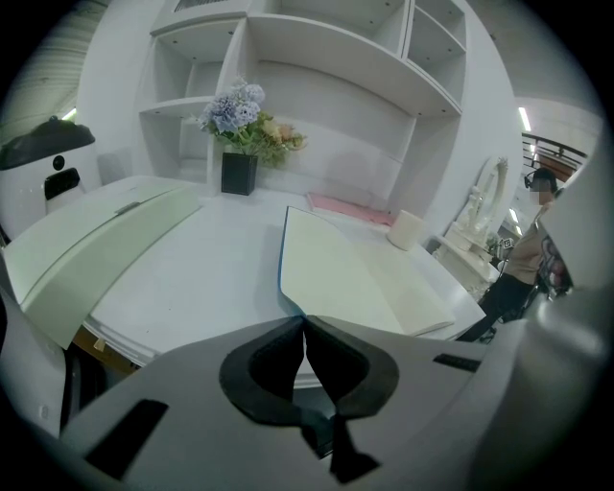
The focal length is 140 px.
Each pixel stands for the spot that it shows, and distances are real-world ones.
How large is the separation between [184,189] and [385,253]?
0.43m

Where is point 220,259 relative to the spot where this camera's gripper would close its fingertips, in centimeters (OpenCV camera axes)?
(-12.1, -3.3, 6.7)

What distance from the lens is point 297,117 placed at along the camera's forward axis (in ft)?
1.44

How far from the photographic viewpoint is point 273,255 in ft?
0.70

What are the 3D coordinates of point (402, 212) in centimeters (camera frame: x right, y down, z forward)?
(26.6, -8.7, 34.7)

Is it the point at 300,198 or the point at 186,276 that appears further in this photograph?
the point at 300,198

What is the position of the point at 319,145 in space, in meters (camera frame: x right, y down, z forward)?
(0.059, -0.390, 0.504)

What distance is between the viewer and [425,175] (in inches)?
16.96

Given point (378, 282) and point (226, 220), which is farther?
point (226, 220)

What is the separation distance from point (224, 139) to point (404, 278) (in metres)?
0.50

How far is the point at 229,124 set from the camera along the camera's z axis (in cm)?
22.2

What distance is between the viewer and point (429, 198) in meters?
0.42

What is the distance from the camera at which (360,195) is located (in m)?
0.62

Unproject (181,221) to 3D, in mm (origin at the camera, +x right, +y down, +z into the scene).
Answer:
(-230, -44, 222)

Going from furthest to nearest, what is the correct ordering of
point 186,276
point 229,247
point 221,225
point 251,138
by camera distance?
1. point 251,138
2. point 221,225
3. point 229,247
4. point 186,276

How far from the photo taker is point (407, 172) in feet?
1.72

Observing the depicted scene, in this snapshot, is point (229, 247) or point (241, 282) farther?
point (229, 247)

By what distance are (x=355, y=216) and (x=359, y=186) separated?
0.777 feet

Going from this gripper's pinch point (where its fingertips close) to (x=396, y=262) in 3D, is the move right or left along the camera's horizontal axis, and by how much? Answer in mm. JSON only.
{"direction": "right", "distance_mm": 192}

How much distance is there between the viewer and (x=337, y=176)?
0.57m

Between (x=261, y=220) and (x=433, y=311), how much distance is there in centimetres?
36.2

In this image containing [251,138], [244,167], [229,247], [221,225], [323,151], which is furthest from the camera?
[323,151]

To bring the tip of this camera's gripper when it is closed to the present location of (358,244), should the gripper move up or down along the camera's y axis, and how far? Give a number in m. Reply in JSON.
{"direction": "up", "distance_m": 0.054}

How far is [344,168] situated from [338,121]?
0.19m

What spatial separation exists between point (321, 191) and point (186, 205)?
496 millimetres

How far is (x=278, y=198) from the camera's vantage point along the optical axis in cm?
46.0

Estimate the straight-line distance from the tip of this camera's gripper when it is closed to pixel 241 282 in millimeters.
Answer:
95
